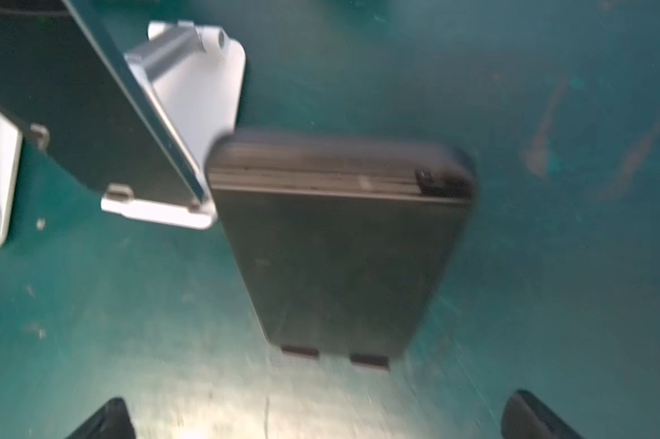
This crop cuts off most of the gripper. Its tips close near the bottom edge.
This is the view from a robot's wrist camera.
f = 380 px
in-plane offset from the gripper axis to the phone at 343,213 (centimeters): right by 1.0 and up by 4.3
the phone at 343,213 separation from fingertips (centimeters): 5.3
